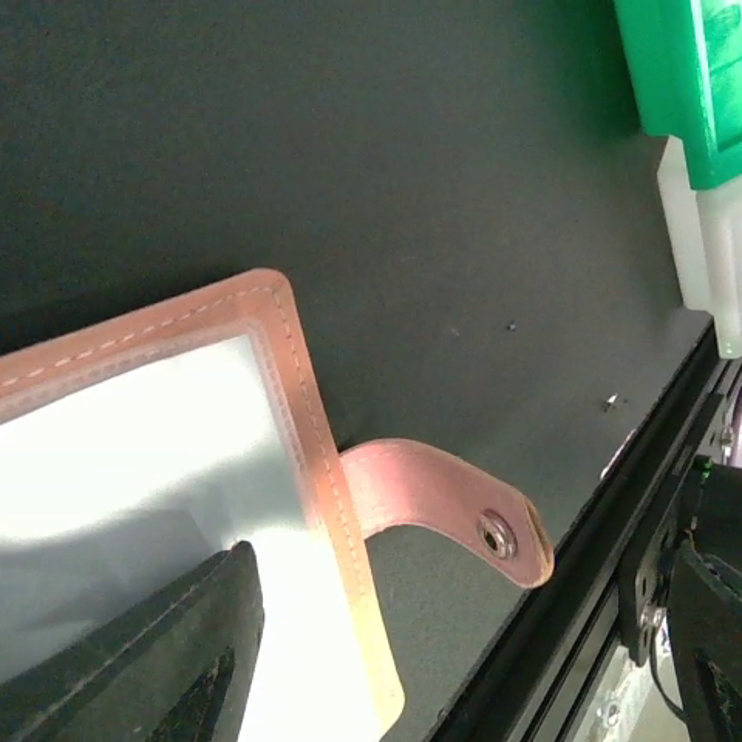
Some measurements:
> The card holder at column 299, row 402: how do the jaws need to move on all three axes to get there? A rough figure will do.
left: 3 cm, then up: 2 cm, then forward: 2 cm
